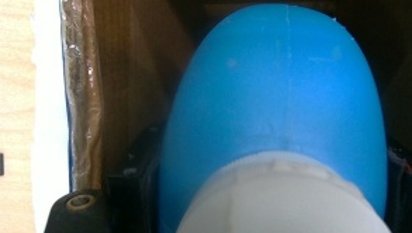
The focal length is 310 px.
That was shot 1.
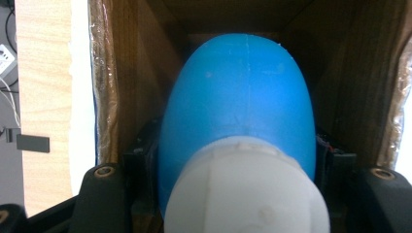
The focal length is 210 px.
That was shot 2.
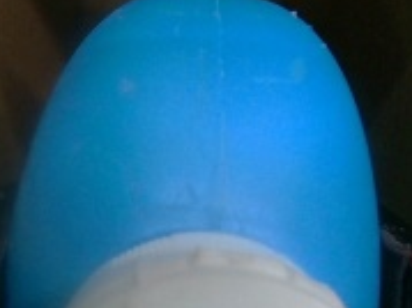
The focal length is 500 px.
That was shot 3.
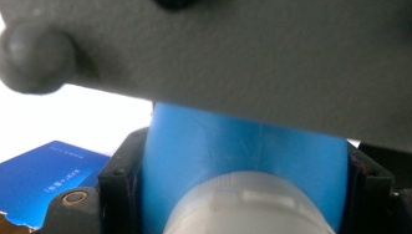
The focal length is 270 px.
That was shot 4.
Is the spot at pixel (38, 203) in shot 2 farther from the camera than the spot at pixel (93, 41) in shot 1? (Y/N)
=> Y
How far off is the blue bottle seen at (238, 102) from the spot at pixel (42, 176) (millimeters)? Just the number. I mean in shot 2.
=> 310
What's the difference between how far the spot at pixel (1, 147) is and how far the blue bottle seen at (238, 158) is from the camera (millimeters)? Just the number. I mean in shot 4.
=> 307
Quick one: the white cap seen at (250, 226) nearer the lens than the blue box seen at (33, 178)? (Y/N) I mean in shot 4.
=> Y
